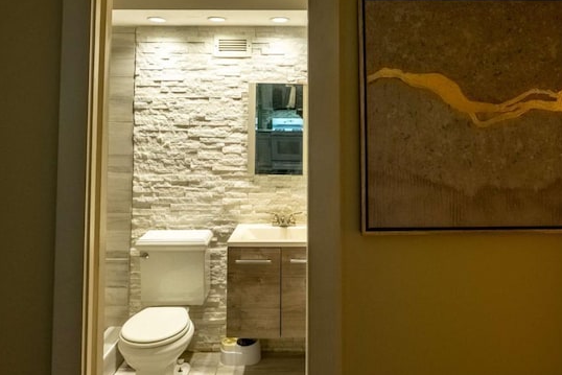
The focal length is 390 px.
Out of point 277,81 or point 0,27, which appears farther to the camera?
point 277,81

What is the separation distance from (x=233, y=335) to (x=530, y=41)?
2.10 m

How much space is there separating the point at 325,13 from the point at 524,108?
2.50 feet

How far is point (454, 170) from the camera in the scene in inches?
53.0

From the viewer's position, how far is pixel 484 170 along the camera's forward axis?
135 centimetres

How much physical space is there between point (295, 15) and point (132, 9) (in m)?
1.00

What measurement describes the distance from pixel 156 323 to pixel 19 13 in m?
1.72

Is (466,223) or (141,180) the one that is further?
(141,180)

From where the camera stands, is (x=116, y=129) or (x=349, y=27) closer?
(x=349, y=27)

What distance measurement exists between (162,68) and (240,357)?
221 centimetres

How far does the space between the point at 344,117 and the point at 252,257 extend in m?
1.31

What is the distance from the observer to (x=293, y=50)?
9.58 ft

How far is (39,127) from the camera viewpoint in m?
1.32

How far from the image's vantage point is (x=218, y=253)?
293 centimetres

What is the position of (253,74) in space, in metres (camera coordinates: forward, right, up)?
(2.93, -0.21, 0.85)

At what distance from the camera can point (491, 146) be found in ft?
4.43

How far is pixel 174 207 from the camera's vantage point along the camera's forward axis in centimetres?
292

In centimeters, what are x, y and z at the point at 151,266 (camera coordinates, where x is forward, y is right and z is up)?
(263, -88, -54)

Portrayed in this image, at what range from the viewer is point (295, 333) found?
2390 millimetres

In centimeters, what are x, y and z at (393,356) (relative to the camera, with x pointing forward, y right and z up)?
(135, 39, -59)

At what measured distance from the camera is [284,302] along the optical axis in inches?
94.5
